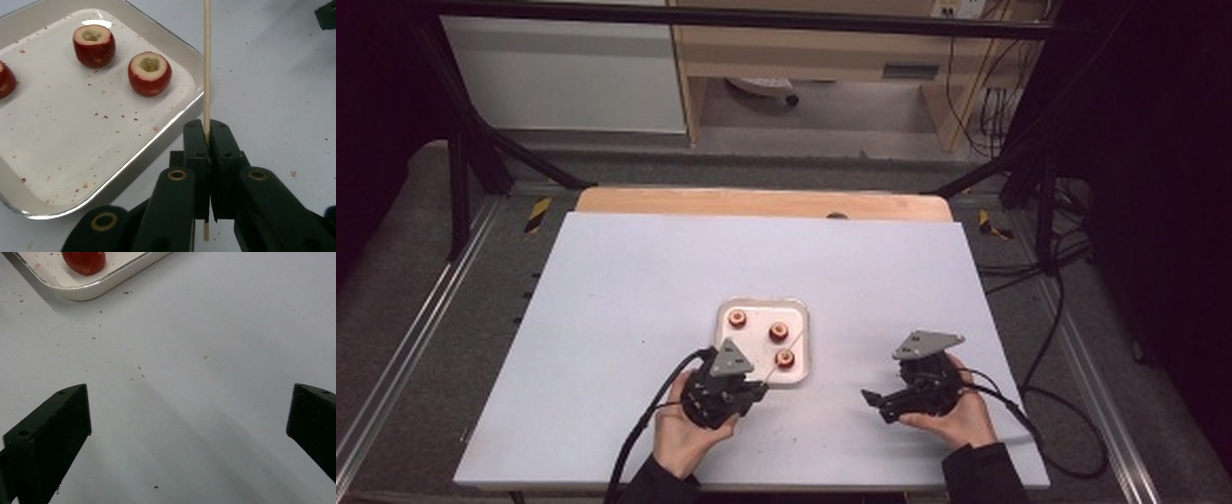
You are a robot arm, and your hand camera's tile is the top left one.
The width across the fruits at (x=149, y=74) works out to three centimetres.
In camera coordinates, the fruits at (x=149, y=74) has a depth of fifteen centimetres.
